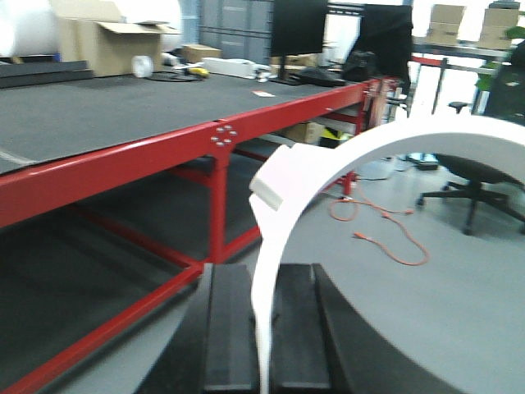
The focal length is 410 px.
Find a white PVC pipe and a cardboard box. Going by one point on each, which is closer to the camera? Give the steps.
White PVC pipe: at (481, 135), depth ≈ 11.0 cm
Cardboard box: at (194, 52), depth ≈ 250.6 cm
Compare the depths: 11.0 < 250.6
Closer: white PVC pipe
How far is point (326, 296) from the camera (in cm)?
9.6
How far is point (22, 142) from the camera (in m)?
1.087
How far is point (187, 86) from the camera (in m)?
1.963
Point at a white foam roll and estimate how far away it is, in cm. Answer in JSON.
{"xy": [29, 29], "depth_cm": 184.1}
